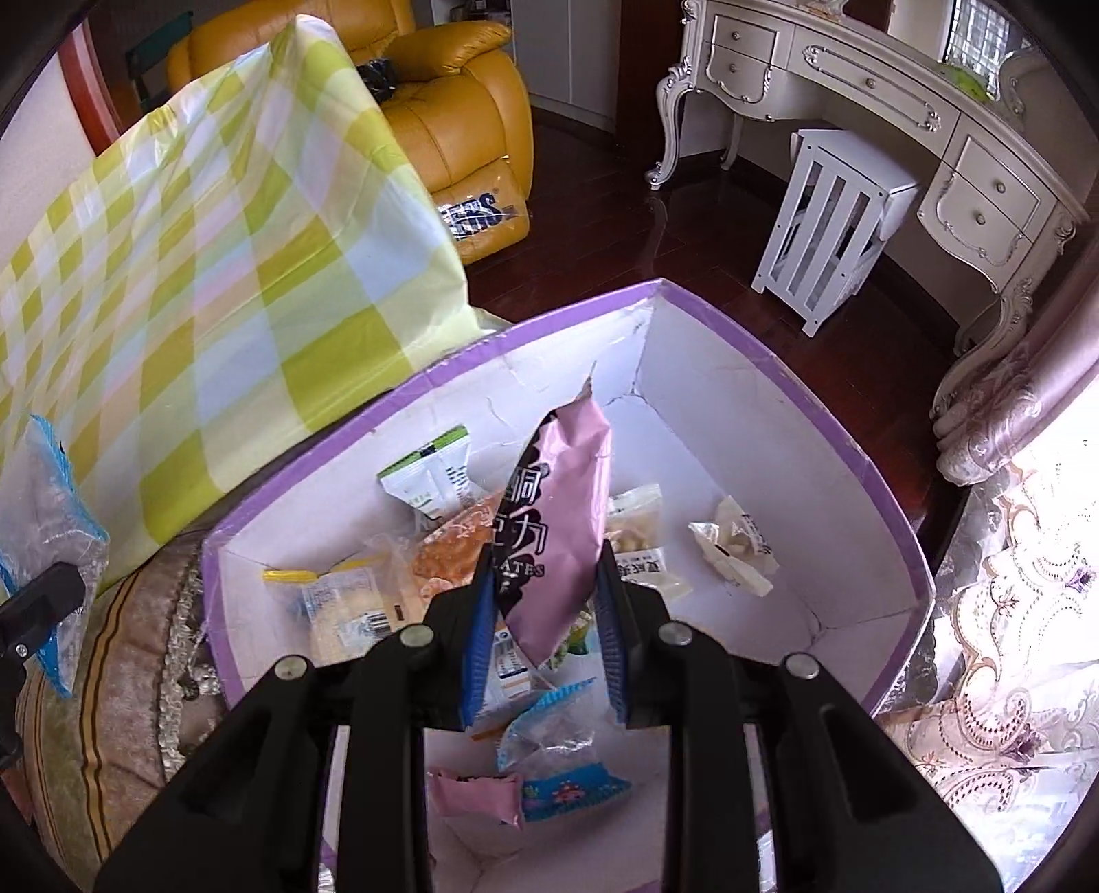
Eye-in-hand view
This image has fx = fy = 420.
Horizontal move in the image needed to bring the yellow checked cloth seen at (253,264) to the purple-rimmed box seen at (707,417): right.
Relative to the pink snack packet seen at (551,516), the purple-rimmed box seen at (707,417) in camera depth is farther.
The photo shows the pink snack packet, relative to the yellow checked cloth seen at (253,264), on the right.
the on-screen vertical direction for getting the yellow checked cloth seen at (253,264) to the pink snack packet is down
toward the pink snack packet, the camera-relative depth direction for the yellow checked cloth seen at (253,264): closer
Vertical direction in the photo, the purple-rimmed box seen at (707,417) to the yellow checked cloth seen at (253,264): up.
